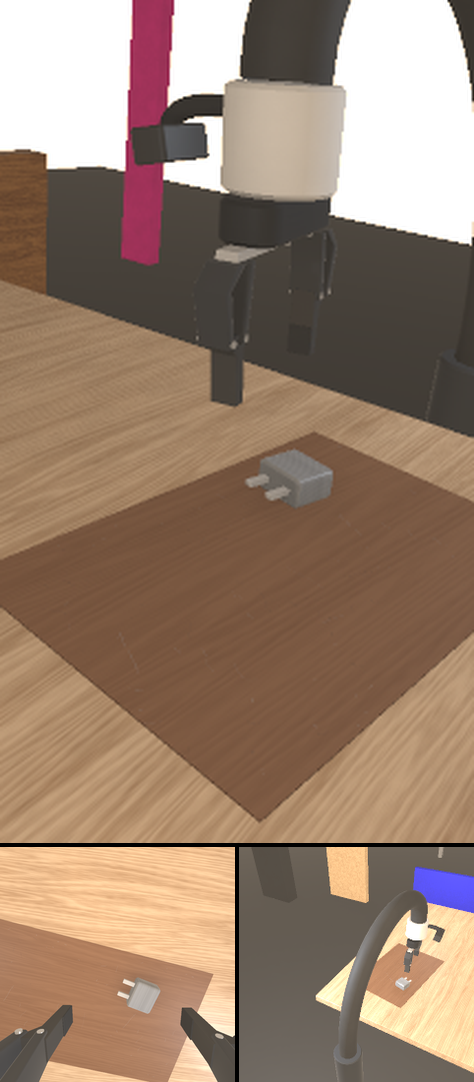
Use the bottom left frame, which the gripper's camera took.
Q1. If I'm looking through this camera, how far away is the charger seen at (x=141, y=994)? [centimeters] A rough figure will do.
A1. The camera is 22 cm from the charger seen at (x=141, y=994).

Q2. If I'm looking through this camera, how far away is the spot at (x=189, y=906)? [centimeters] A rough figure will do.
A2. The camera is 22 cm from the spot at (x=189, y=906).

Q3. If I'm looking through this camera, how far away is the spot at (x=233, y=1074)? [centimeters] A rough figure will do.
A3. The camera is 8 cm from the spot at (x=233, y=1074).

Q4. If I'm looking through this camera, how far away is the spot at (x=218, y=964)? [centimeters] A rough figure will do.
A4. The camera is 24 cm from the spot at (x=218, y=964).

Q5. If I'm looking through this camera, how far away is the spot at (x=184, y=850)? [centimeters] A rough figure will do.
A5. The camera is 20 cm from the spot at (x=184, y=850).

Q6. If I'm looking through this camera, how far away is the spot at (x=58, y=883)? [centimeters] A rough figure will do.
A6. The camera is 21 cm from the spot at (x=58, y=883).

